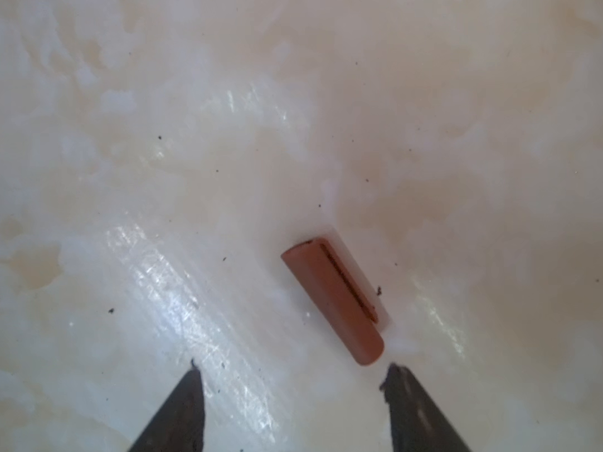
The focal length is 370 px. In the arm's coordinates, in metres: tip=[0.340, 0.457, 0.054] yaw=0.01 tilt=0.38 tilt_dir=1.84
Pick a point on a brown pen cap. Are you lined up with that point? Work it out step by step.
Brown pen cap: pixel (314, 262)
Spot straight below the gripper: (301, 319)
Gap right in the picture ~ 0.004 m
Gap up in the picture ~ 0.022 m
Picture right, in the arm's axes = (cos(yaw), sin(yaw)) = (cos(0.01), sin(0.01)) = (1.000, 0.010)
Picture up, in the arm's axes = (-sin(yaw), cos(yaw)) = (-0.010, 1.000)
Move = gap right * picture right + gap up * picture up = 0.004 * (1.000, 0.010) + 0.022 * (-0.010, 1.000) = (0.004, 0.022) m
Goal = tip + move = (0.340, 0.457) + (0.004, 0.022) = (0.344, 0.479) m
Distance to move = sqrt(0.004**2 + 0.022**2) = 0.022 m
Lined up (within 0.02 m)? 0.022 >= 0.02, so no
